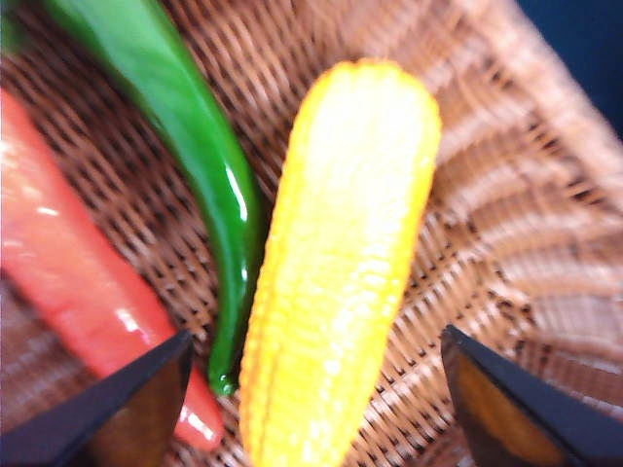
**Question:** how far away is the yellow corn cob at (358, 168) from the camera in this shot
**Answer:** About 12.5 centimeters.

